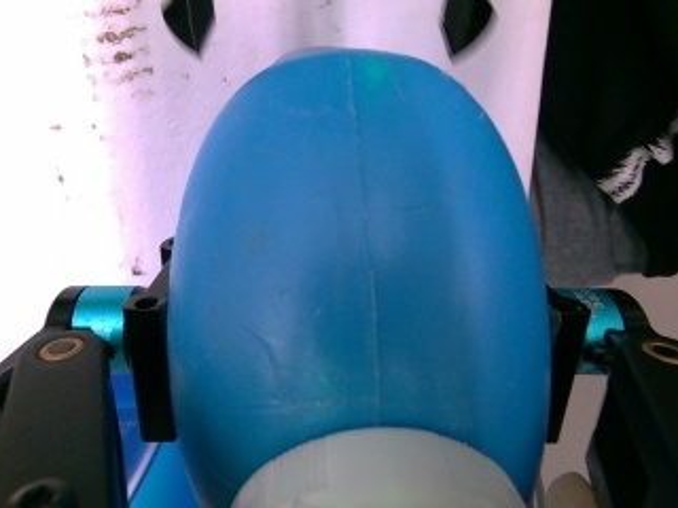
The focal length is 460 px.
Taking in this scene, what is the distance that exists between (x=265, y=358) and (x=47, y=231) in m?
0.29

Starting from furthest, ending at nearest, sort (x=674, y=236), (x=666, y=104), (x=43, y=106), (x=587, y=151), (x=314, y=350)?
(x=674, y=236) → (x=587, y=151) → (x=666, y=104) → (x=43, y=106) → (x=314, y=350)

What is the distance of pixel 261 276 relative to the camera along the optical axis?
6.6 centimetres

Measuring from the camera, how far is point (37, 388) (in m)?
0.06

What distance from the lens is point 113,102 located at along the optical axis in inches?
10.29

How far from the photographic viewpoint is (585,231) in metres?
0.42

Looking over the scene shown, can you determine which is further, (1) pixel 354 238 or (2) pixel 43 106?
(2) pixel 43 106

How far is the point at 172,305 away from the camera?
0.07 m

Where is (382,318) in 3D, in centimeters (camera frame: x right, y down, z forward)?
(0.6, 0.9, 6.5)

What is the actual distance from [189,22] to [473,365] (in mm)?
143

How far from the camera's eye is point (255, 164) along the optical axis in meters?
0.07

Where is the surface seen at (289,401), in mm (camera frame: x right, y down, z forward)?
(-7, 20, 62)

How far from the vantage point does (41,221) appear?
284 mm

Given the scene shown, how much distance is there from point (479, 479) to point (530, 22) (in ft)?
0.91

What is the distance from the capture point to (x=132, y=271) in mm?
303

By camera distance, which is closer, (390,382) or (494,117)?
(390,382)

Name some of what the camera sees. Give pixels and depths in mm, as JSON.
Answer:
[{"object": "bottle", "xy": [359, 286], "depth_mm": 66}]
